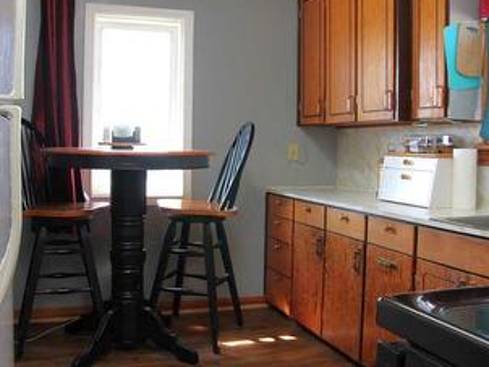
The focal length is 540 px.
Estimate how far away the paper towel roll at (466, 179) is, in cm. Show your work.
Endpoints: (465, 147), (464, 211)
Actual size ≈ 29.6 cm
Apparent size = √((465 - 464)² + (211 - 147)²) = 64 px
Distance = focal length × actual size / apparent size = 540 × 29.6 / 64 = 249.8 cm
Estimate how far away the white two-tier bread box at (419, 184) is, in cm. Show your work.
Endpoints: (378, 181), (452, 181)
Actual size ≈ 35.2 cm
Apparent size = 452 - 378 = 74 px
Distance = focal length × actual size / apparent size = 540 × 35.2 / 74 = 256.9 cm
